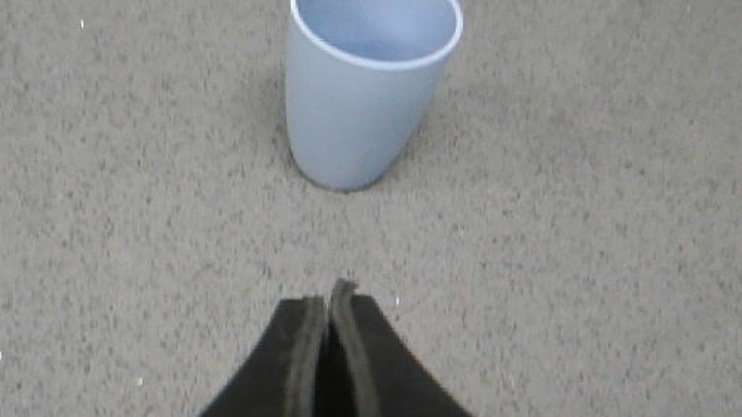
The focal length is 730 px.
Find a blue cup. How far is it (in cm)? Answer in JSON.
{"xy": [374, 31], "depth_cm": 37.7}
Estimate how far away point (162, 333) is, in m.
0.33
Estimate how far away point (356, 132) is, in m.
0.34
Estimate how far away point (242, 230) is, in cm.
36.4
